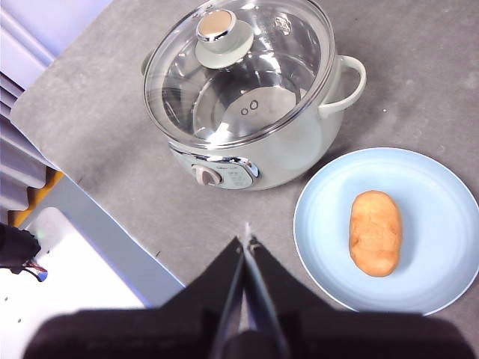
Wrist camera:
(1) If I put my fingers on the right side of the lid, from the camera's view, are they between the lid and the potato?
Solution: yes
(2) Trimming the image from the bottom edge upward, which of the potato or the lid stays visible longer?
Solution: the lid
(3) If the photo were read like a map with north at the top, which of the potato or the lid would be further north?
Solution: the lid
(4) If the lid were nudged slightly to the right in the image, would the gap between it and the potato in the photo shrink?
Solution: yes
